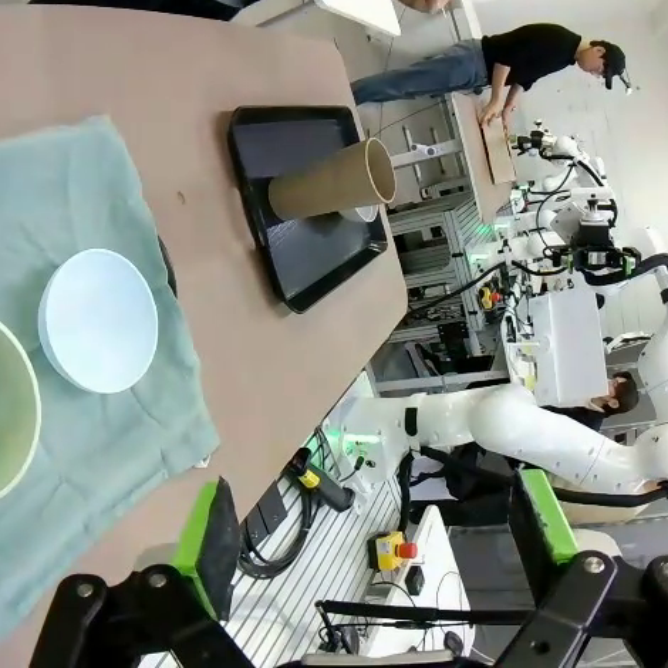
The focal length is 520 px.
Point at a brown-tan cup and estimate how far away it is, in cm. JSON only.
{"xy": [356, 176], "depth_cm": 60.9}
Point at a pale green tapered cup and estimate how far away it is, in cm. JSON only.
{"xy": [2, 387], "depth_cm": 19.9}
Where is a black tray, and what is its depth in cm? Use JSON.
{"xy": [311, 255], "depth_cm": 77.2}
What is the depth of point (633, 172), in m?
4.71
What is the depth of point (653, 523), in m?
3.39
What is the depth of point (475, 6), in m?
3.41
